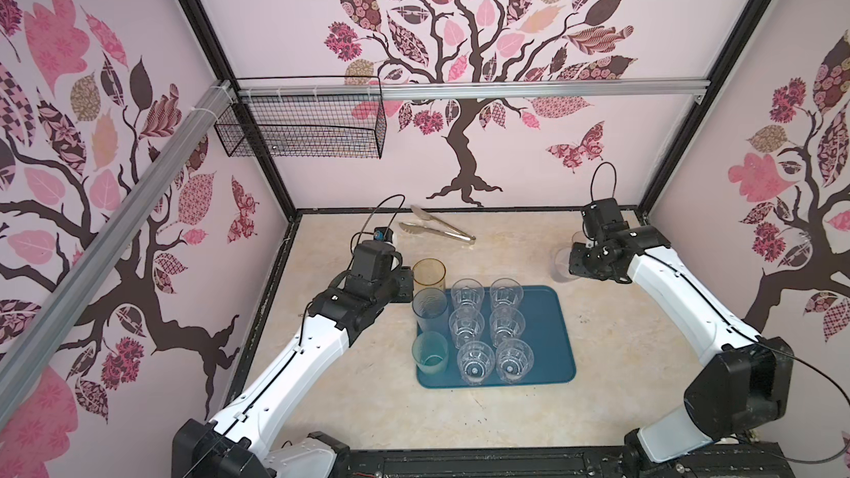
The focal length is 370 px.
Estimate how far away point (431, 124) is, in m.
1.049
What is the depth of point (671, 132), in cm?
108.2
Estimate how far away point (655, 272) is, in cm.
54.4
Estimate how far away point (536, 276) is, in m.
1.074
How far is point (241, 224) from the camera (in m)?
0.999
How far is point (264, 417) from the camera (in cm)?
42.2
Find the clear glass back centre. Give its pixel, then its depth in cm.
(514, 359), 89.8 cm
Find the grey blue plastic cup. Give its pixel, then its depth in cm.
(429, 306), 92.1 cm
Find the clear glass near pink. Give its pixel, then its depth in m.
(466, 293), 1.011 m
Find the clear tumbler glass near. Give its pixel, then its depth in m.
(504, 323), 0.945 m
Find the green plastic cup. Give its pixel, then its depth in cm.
(430, 349), 86.8 cm
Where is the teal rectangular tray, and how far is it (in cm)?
(505, 335), 94.0 cm
